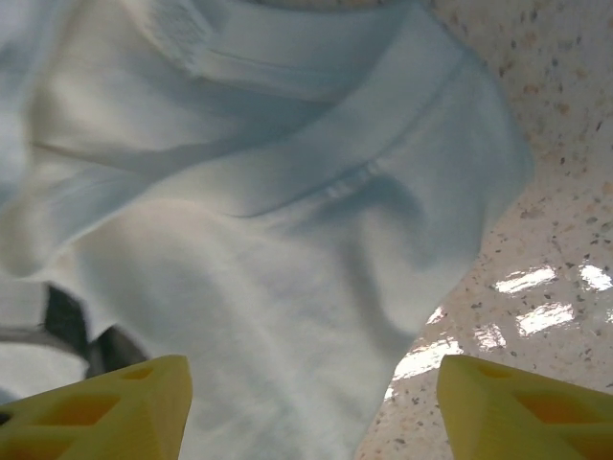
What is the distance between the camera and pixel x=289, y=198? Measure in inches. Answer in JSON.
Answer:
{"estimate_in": 5.4}
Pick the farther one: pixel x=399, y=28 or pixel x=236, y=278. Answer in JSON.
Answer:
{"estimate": "pixel x=236, y=278"}
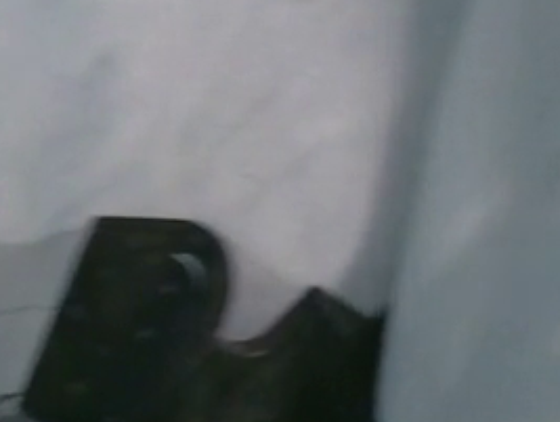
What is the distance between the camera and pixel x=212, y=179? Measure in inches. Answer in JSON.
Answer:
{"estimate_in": 5.5}
